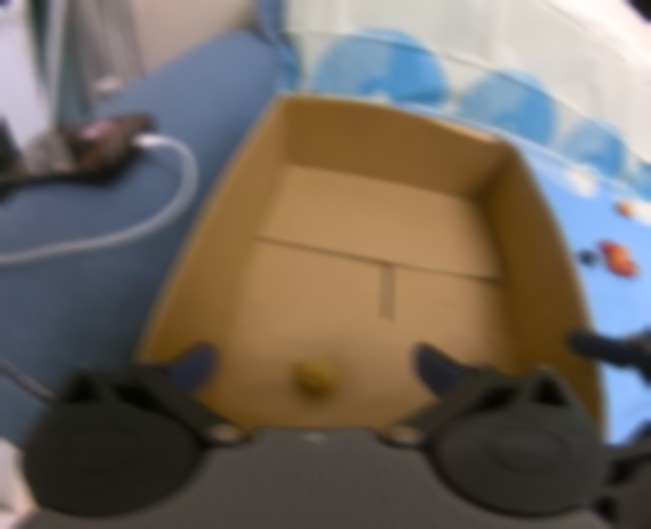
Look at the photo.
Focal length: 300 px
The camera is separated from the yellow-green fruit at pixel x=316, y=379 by 22.1 cm.
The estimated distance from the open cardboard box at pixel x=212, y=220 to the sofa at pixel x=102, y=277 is 8.4 cm.
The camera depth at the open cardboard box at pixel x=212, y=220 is 19.5 cm.
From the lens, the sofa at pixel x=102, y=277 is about 14.9 cm away.
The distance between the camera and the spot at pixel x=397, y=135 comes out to 32.0 cm.
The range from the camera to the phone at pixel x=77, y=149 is 16.8 cm.
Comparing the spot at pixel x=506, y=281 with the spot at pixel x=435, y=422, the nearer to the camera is the spot at pixel x=435, y=422.
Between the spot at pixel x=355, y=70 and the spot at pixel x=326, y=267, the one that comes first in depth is the spot at pixel x=326, y=267.
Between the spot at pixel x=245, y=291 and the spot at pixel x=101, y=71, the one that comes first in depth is the spot at pixel x=245, y=291.
